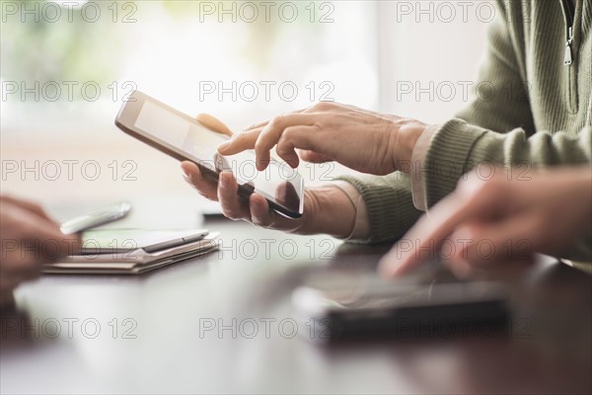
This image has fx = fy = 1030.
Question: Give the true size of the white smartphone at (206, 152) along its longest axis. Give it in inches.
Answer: The real-world length of the white smartphone at (206, 152) comes to approximately 6.3 inches.

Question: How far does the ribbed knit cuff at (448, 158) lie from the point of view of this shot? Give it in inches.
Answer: The ribbed knit cuff at (448, 158) is at a depth of 27.8 inches.

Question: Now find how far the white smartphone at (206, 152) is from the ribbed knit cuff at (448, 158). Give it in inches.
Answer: The straight-line distance between the ribbed knit cuff at (448, 158) and the white smartphone at (206, 152) is 8.2 inches.

